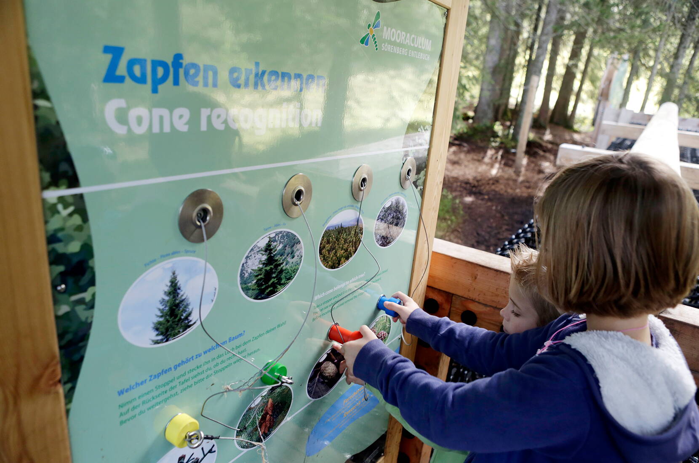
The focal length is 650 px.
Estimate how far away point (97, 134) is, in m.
0.759
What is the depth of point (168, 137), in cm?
83.0
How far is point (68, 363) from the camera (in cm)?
80.0
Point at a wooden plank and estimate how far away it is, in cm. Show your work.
Location: (470, 273)
Edge pixels: (432, 258), (507, 288)
Span in the image = √((507 − 432)² + (288 − 258)²) = 81 px
Physical span ≈ 19.3 cm
Distance from the camera = focal length × physical span ÷ span in the image = 650 × 19.3 ÷ 81 = 154.9 cm
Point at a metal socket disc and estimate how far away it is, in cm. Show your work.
Location: (193, 209)
Edge pixels: (189, 240), (211, 190)
Span in the image = √((211 − 189)² + (240 − 190)²) = 55 px
Physical span ≈ 7.5 cm
Distance from the camera = focal length × physical span ÷ span in the image = 650 × 7.5 ÷ 55 = 88.6 cm
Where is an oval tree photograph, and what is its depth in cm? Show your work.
Location: (166, 302)
Edge pixels: (123, 336), (212, 267)
Span in the image = √((212 − 123)² + (336 − 267)²) = 113 px
Physical span ≈ 15.4 cm
Distance from the camera = focal length × physical span ÷ span in the image = 650 × 15.4 ÷ 113 = 88.6 cm
